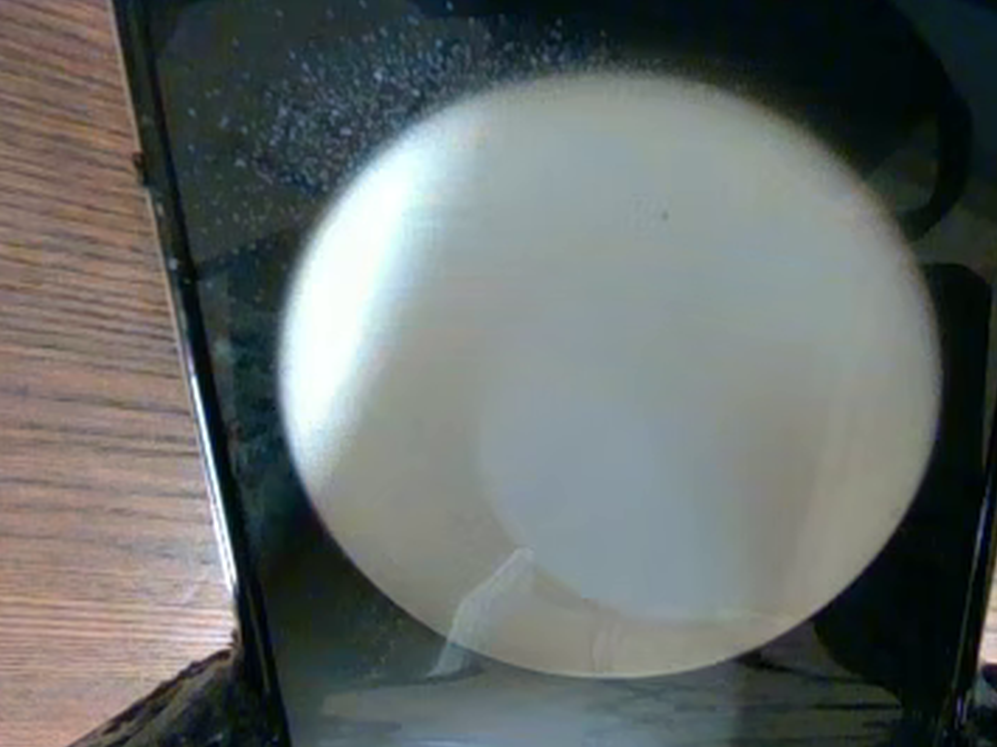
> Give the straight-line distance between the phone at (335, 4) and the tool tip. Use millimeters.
About 71 mm.
